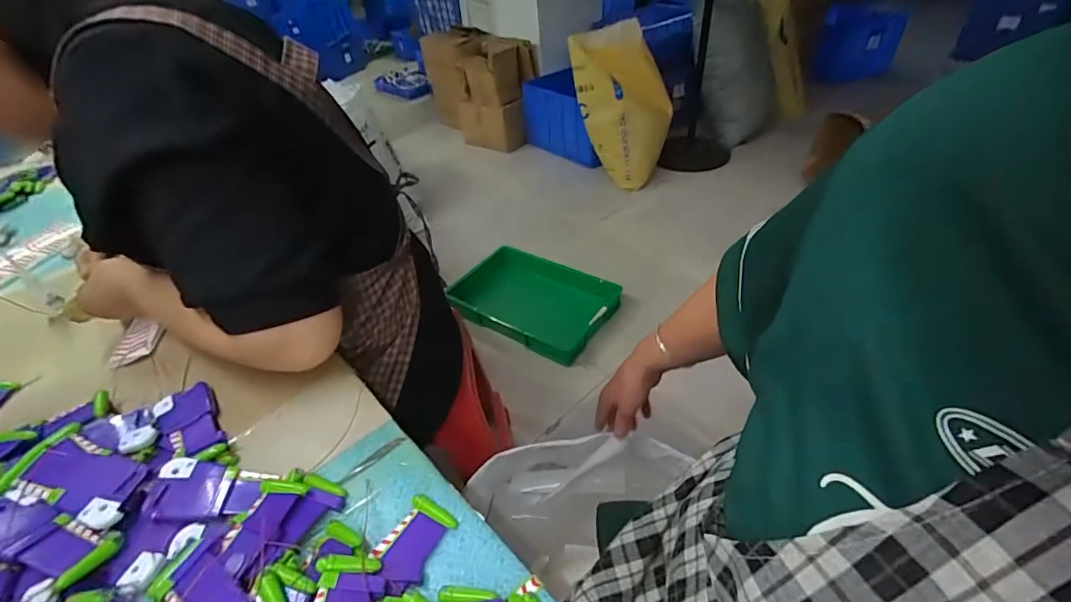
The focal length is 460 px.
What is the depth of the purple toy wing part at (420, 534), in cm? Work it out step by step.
Edge pixels: (440, 506), (386, 580)
Physical span ~ 7.3 cm
Span in the image = sqrt((440 - 386)**2 + (580 - 506)**2) = 92 px
Distance from the camera = focal length * physical span / span in the image = 460 * 7.3 / 92 = 36.5 cm
